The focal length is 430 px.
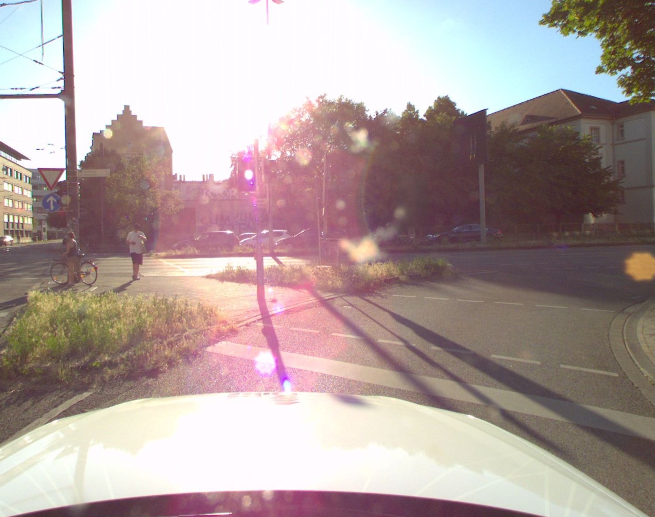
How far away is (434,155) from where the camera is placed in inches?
1684

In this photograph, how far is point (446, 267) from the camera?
15.1 m

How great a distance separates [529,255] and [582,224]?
3624 centimetres

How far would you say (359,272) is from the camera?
12.3 metres

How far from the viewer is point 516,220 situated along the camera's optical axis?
48.8 meters

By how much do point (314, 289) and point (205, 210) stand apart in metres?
40.1

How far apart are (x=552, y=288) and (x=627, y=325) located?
167 inches

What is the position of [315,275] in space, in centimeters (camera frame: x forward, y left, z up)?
(1194, 41, -44)

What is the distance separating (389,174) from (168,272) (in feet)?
102

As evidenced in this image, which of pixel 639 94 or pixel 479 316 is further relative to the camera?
pixel 639 94

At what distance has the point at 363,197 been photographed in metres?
48.0

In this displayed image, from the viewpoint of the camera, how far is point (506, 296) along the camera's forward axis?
10.7m

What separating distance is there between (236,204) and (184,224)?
767cm

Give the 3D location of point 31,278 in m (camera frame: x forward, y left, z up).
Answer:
(13.71, 10.30, -0.75)

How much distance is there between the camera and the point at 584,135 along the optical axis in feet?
168

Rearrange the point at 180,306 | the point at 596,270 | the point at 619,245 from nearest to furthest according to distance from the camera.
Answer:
the point at 180,306 → the point at 596,270 → the point at 619,245

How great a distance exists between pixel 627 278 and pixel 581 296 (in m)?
3.89

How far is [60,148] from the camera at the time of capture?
21.9 meters

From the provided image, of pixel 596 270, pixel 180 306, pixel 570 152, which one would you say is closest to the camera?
pixel 180 306

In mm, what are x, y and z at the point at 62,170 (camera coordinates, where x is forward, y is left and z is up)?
(12456, 8431, 2713)

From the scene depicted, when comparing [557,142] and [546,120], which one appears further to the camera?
[546,120]

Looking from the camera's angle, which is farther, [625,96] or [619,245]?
[619,245]

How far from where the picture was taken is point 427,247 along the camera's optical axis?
79.3 feet
